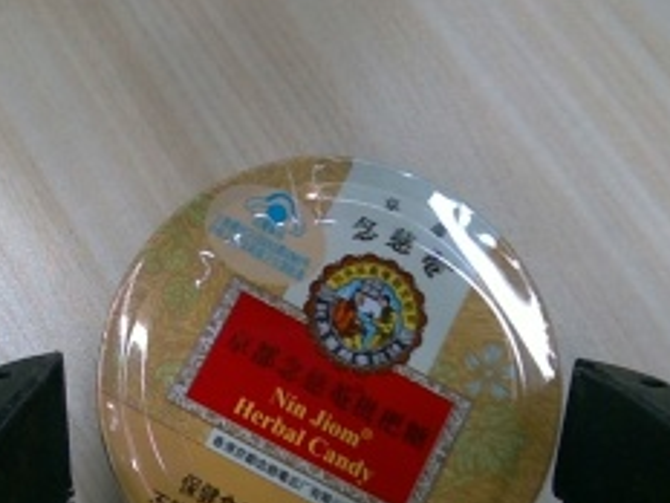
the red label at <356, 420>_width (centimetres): 1.4
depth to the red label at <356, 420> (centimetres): 9.5
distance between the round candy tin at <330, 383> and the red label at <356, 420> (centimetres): 0.7
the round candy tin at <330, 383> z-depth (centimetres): 9.5
